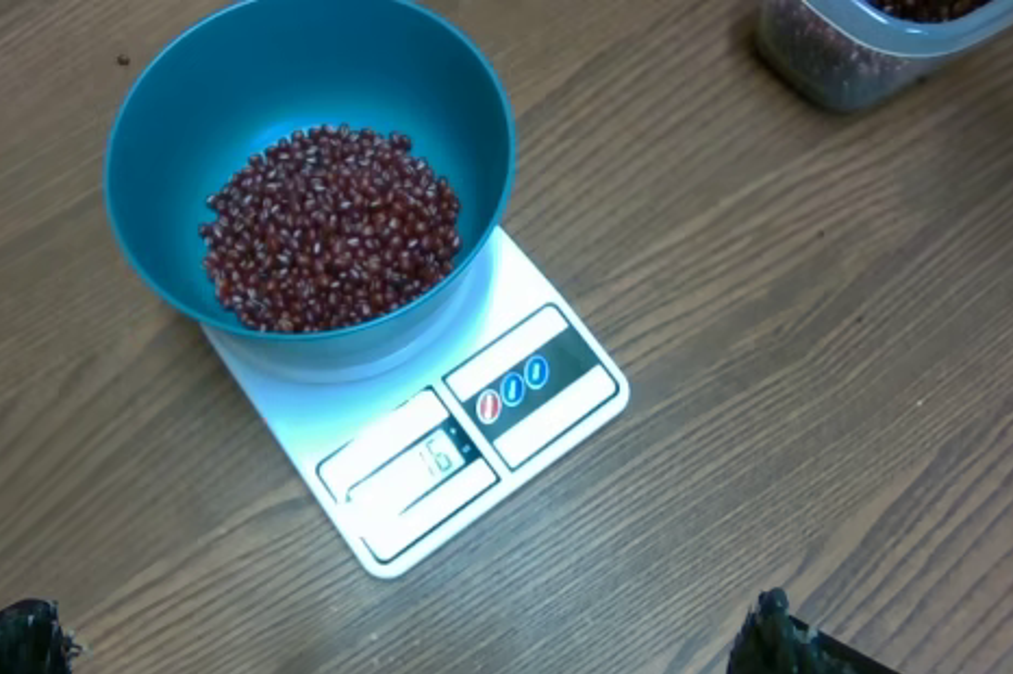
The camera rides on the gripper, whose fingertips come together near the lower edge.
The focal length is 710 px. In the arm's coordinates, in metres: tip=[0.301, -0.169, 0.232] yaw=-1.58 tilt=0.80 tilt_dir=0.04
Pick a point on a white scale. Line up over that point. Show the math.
White scale: pixel (418, 427)
Spot straight below the gripper: (431, 647)
Error right in the image ≈ -0.006 m
Error up in the image ≈ 0.097 m
Image right, in the arm's axes = (cos(yaw), sin(yaw)) = (cos(-1.58), sin(-1.58)) = (-0.009, -1.000)
Image up, in the arm's axes = (-sin(yaw), cos(yaw)) = (1.000, -0.009)
Move = error right * image right + error up * image up = -0.006 * (-0.009, -1.000) + 0.097 * (1.000, -0.009) = (0.097, 0.005) m
Goal = tip + move = (0.301, -0.169) + (0.097, 0.005) = (0.398, -0.164) m
Distance to move = sqrt(0.097^2 + 0.005^2) = 0.097 m
Lined up already (within 0.02 m)? 0.097 >= 0.02, so no
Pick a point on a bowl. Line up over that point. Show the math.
Bowl: pixel (288, 66)
Spot straight below the gripper: (431, 647)
Error right in the image ≈ -0.068 m
Error up in the image ≈ 0.260 m
Image right, in the arm's axes = (cos(yaw), sin(yaw)) = (cos(-1.58), sin(-1.58)) = (-0.009, -1.000)
Image up, in the arm's axes = (-sin(yaw), cos(yaw)) = (1.000, -0.009)
Move = error right * image right + error up * image up = -0.068 * (-0.009, -1.000) + 0.260 * (1.000, -0.009) = (0.261, 0.066) m
Goal = tip + move = (0.301, -0.169) + (0.261, 0.066) = (0.562, -0.103) m
Distance to move = sqrt(0.261^2 + 0.066^2) = 0.269 m
Lined up already (within 0.02 m)? 0.269 >= 0.02, so no
